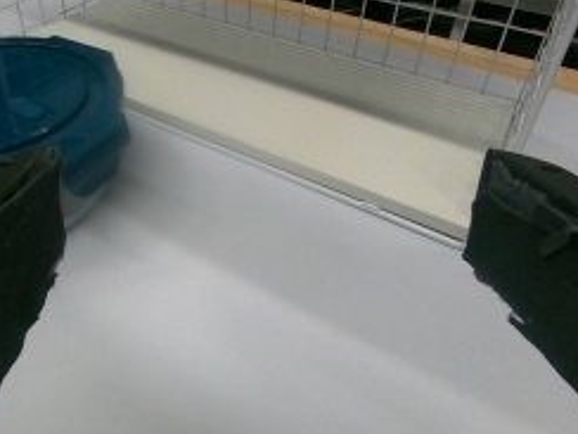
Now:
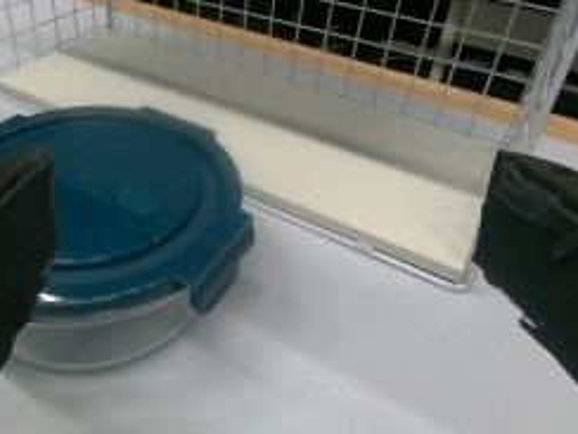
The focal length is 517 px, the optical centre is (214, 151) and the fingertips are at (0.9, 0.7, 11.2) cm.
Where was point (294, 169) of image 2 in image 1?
[298, 129]
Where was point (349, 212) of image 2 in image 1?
[355, 172]
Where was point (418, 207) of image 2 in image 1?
[427, 166]
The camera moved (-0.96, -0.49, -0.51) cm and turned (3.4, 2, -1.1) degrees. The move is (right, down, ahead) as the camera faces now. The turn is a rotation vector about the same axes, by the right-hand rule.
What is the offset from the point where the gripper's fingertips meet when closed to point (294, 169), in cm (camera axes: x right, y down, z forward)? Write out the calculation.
In image 1: (298, 129)
Lens distortion: small, but there's too little parallax to triangulate reliably
Depth by eye ≈ 35.4 cm
Right of the camera = (x − centre x) × depth / focal length = (294 − 214) × 35.4 / 517 = 5.5 cm
Down from the camera = (y − centre y) × depth / focal length = (169 − 151) × 35.4 / 517 = 1.2 cm
Offset = (right, down, depth) − fingertips = (5.5, 1.2, 35.4) − (0.9, 0.7, 11.2) = (4.6, 0.5, 24.2) cm
Would the fingertips close on that exact spot? no
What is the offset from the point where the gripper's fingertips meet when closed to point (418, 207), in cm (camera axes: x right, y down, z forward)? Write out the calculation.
In image 1: (427, 166)
Lens distortion: small
With the camera's turn undone = (427, 166) rotated by (-3.4, -2, 1.1) degrees = (406, 200)
Parallax in x = 406 − 418 = -12 px
Pixels from centre = 406 − 214 = 192 px
Depth = (focal length × move right − pixels from centre × move ahead) / parallax = (517 × (-0.96) − 192 × (-0.51)) / (-12) = (-496.32 − (-97.92)) / (-12) = -398.4 / (-12) = 33.2 cm
Right of the camera = (x − centre x) × depth / focal length = (418 − 214) × 33.2 / 517 = 13.1 cm
Down from the camera = (y − centre y) × depth / focal length = (207 − 151) × 33.2 / 517 = 3.6 cm
Offset = (right, down, depth) − fingertips = (13.1, 3.6, 33.2) − (0.9, 0.7, 11.2) = (12.2, 2.9, 22.0) cm
Would the fingertips close on that exact spot? no
